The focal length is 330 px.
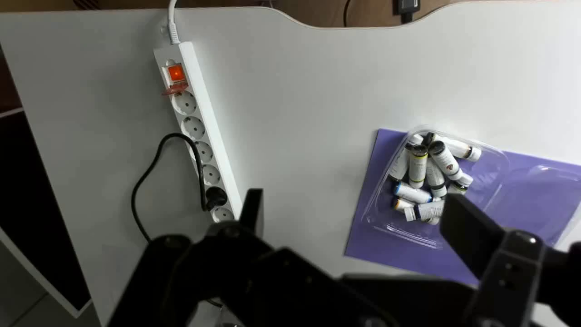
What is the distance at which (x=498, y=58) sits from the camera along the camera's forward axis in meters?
0.457

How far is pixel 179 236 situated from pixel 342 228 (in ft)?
1.720

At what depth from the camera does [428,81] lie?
0.484 meters

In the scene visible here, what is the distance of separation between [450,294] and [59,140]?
73.8cm

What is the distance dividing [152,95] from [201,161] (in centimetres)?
14.1

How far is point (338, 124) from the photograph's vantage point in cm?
53.2

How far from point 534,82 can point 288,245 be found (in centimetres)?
47.4

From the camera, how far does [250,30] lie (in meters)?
0.496

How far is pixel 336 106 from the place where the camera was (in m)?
0.521

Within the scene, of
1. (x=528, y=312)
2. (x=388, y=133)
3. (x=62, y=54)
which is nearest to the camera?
(x=528, y=312)

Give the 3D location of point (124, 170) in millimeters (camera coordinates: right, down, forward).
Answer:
(-324, 10, 642)

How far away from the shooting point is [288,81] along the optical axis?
1.698 feet

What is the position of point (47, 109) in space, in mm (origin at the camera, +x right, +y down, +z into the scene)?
(-451, -103, 614)

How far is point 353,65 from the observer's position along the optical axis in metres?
0.492

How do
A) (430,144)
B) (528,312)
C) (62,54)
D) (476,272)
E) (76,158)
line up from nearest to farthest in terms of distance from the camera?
(528,312) → (476,272) → (430,144) → (62,54) → (76,158)

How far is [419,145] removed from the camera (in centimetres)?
48.6

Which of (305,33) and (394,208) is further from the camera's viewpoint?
(394,208)

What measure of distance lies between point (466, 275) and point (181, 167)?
55.7cm

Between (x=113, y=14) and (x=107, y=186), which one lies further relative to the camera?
(x=107, y=186)

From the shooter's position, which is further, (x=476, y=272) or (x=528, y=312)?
(x=476, y=272)

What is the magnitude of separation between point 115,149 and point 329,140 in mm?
400

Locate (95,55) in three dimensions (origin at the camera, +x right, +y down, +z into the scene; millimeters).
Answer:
(-327, -183, 554)

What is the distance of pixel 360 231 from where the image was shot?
60.4 centimetres
